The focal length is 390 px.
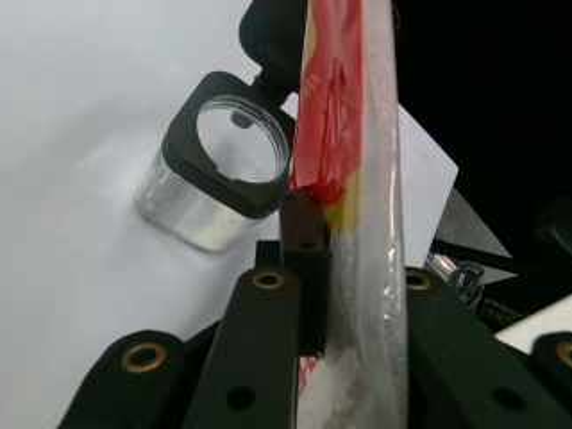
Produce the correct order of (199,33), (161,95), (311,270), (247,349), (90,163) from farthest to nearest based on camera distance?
(199,33) > (161,95) > (90,163) > (311,270) > (247,349)

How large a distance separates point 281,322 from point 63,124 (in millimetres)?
242

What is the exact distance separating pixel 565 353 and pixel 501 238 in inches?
52.28

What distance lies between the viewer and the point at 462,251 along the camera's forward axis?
1.329m

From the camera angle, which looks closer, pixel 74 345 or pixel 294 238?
pixel 294 238

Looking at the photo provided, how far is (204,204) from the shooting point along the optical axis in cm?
21.3

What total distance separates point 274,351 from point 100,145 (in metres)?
0.238

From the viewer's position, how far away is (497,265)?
4.285 ft

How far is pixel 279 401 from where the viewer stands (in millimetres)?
51

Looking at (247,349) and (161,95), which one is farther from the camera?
(161,95)

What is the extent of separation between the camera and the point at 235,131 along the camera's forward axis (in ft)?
1.045

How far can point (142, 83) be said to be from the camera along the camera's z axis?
11.38 inches

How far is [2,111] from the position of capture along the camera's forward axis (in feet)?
0.753

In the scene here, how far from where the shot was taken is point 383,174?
0.075m

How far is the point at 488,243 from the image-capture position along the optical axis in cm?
140.6

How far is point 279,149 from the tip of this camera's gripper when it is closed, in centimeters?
12.8

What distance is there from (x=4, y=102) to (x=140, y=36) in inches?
4.58

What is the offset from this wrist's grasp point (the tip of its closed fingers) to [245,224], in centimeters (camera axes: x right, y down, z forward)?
(-3.1, 0.4, 11.2)

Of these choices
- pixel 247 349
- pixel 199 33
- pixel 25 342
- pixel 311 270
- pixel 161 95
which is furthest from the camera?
pixel 199 33

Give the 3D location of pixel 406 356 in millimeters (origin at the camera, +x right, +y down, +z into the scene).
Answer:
(20, 24, 66)

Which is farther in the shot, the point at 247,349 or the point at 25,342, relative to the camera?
the point at 25,342

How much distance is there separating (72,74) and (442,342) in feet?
0.946

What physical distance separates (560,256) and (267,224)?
0.906ft

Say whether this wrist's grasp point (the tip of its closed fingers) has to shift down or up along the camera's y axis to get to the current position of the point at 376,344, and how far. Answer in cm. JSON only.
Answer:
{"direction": "down", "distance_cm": 2.0}

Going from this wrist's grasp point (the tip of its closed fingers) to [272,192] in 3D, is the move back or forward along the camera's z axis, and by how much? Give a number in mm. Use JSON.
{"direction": "forward", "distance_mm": 97}

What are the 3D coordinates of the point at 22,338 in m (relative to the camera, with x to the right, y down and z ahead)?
(-0.135, 0.064, 0.194)

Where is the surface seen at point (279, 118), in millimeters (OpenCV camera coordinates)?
(-4, -57, 232)
